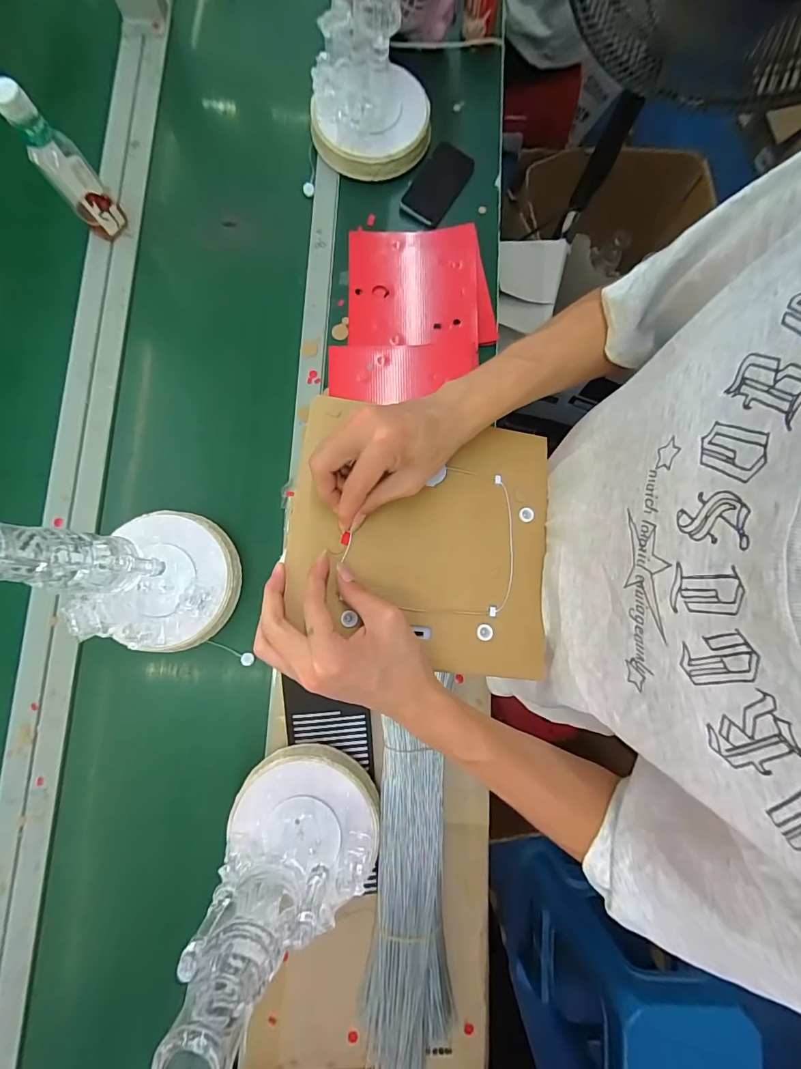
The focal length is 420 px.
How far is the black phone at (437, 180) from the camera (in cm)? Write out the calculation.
Edges: (461, 150), (414, 221)
Real size across the view ≈ 15.3 cm
Size in the image = √((461 - 414)² + (221 - 150)²) = 85 px
Depth = focal length × real size / size in the image = 420 × 15.3 / 85 = 75.6 cm
